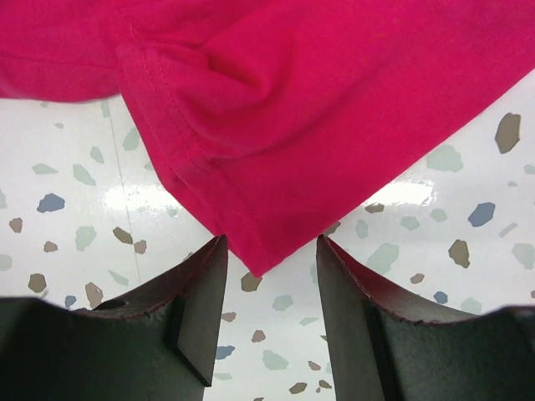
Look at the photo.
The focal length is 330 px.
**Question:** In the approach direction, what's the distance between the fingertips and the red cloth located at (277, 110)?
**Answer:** 2.2 in

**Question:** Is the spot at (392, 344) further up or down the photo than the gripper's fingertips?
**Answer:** Down

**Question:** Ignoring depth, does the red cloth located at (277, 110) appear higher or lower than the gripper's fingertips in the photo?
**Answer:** Higher

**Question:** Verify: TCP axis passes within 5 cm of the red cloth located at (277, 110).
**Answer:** Yep

